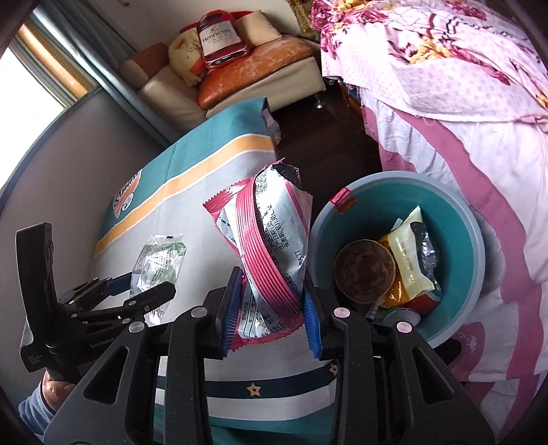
* **distance camera to the surface at column 400, row 260:** 0.263 m
* **extra depth of the surface at column 393, row 193 over the surface at column 326, row 354:** 0.211 m
* **estimated depth of the surface at column 342, row 169:** 0.884 m
* **dist the surface at column 326, row 354 to the surface at column 381, row 155:** 0.520 m
* **camera-nearest of the surface at column 381, row 155 and the surface at column 112, row 319:** the surface at column 112, row 319
* **the surface at column 210, row 252 camera distance:** 0.260 m
